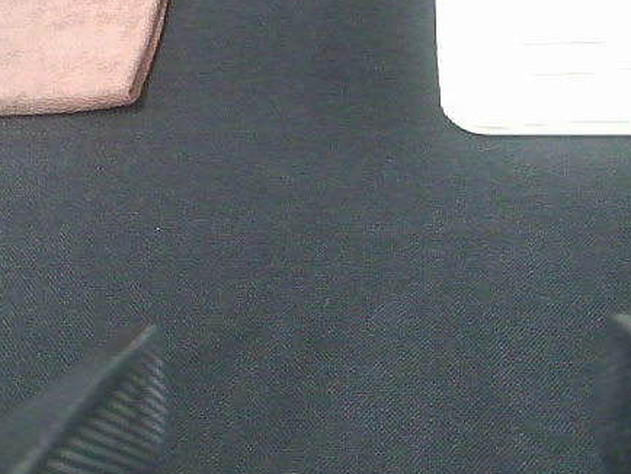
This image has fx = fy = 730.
<question>What's the depth of pixel <291, 22> in this frame? Report lengths in inches. No need to be exact.</question>
<answer>roughly 22 inches</answer>
<question>What's the z-distance of pixel <282, 436> from the camera? Report lengths in inches. No need to be exact.</question>
<answer>roughly 15 inches</answer>
<question>Distance of pixel <329, 103> from the lens? Report lengths in inches. No need to be exact.</question>
<answer>roughly 20 inches</answer>
<question>Estimate the camera's range to pixel <77, 340>. Report lengths in inches. No need to be exact.</question>
<answer>roughly 16 inches</answer>
<question>Distance of pixel <90, 66> from the lens? Report lengths in inches. No need to be exact.</question>
<answer>roughly 21 inches</answer>
<question>How far off is pixel <460, 243> from whoever took this picture? Report lengths in inches. No need to be exact.</question>
<answer>roughly 17 inches</answer>
<question>How distant is pixel <460, 243> from pixel <77, 340>? Report lengths in inches. No need to be exact.</question>
<answer>roughly 9 inches</answer>
